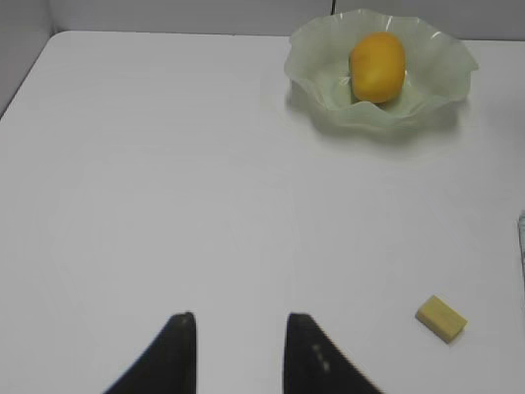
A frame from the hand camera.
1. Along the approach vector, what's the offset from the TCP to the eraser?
The eraser is 23.2 cm ahead.
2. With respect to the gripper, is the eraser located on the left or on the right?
Right.
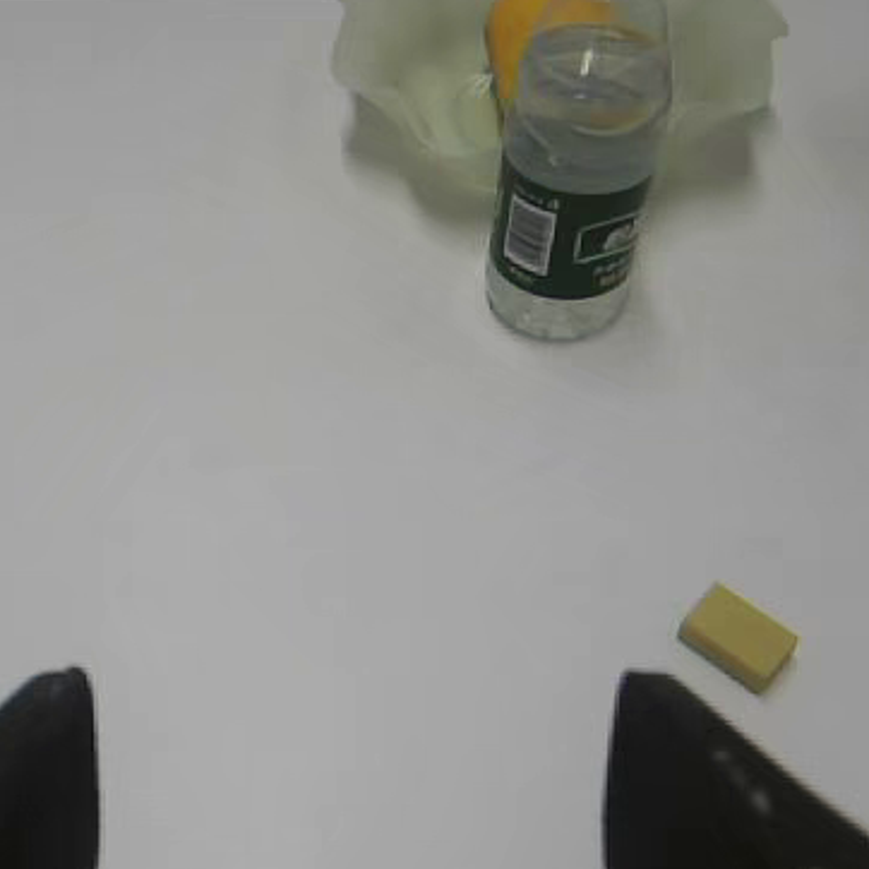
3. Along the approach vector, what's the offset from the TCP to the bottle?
The bottle is 32.8 cm ahead.
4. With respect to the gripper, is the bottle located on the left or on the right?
Right.
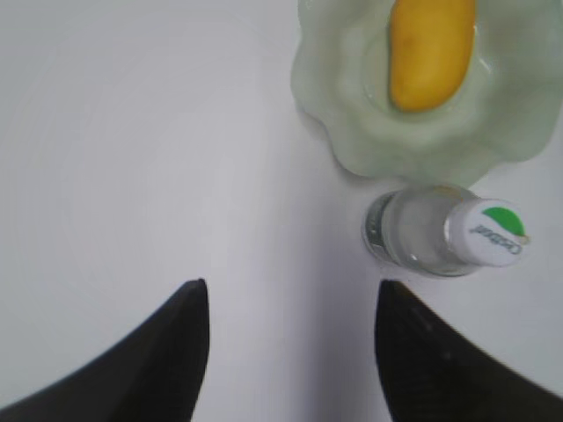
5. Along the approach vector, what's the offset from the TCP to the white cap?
The white cap is 7.7 cm ahead.
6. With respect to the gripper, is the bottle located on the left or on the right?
Right.
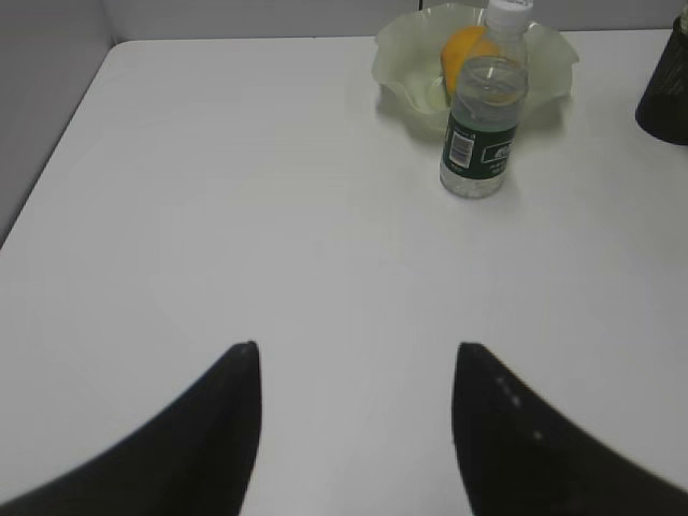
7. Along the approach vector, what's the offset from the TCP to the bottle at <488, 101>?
The bottle at <488, 101> is 32.5 cm ahead.
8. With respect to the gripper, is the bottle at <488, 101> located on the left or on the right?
Right.
